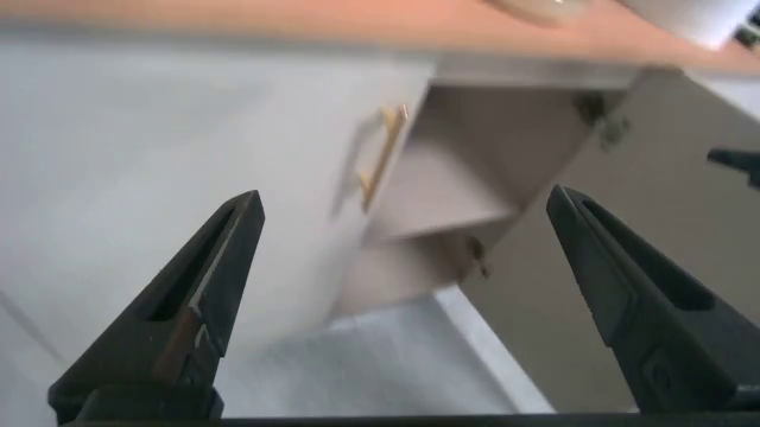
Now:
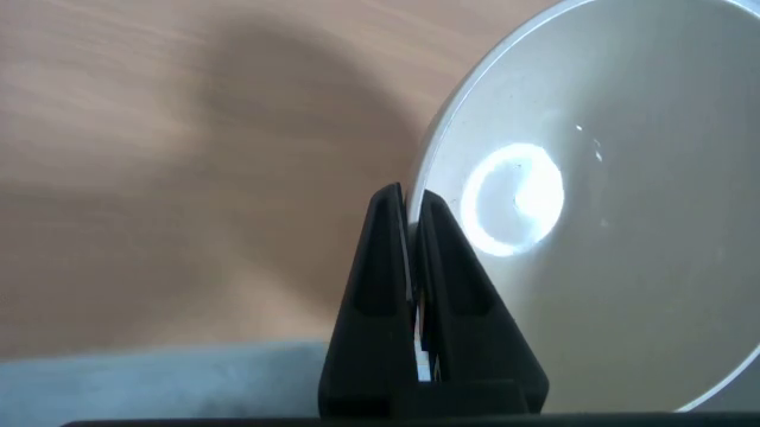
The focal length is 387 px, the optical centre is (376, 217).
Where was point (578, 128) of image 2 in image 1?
out of view
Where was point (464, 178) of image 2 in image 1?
out of view
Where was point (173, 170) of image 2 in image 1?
out of view
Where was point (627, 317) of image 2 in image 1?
out of view
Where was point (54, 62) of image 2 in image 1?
out of view
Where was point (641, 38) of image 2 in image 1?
out of view
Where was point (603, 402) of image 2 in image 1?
out of view
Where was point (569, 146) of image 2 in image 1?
out of view
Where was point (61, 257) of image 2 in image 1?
out of view
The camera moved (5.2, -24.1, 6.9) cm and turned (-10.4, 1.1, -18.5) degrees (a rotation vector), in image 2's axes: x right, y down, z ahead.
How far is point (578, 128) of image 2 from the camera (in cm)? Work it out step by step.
Same point in image 1: out of view, so can't triangulate
Depth by eye ≈ 15.8 cm
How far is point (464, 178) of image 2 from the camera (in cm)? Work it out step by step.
Same point in image 1: out of view, so can't triangulate
Depth by eye ≈ 15.6 cm
